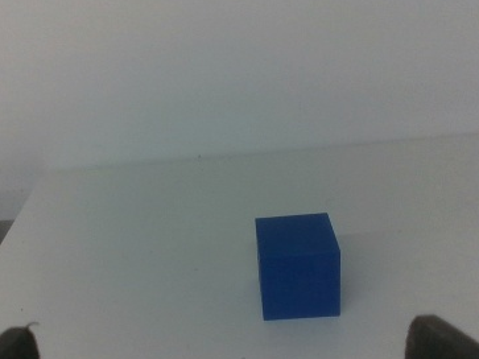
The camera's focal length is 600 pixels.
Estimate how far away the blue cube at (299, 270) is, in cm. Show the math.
Physical size ≈ 6.8 cm
Edges: (296, 215), (303, 317)
Apparent size = √((303 − 296)² + (317 − 215)²) = 102 px
Distance = focal length × physical size / apparent size = 600 × 6.8 / 102 = 40.0 cm
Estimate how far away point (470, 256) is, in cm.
43.6
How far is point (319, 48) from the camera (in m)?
0.578
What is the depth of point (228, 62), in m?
0.586
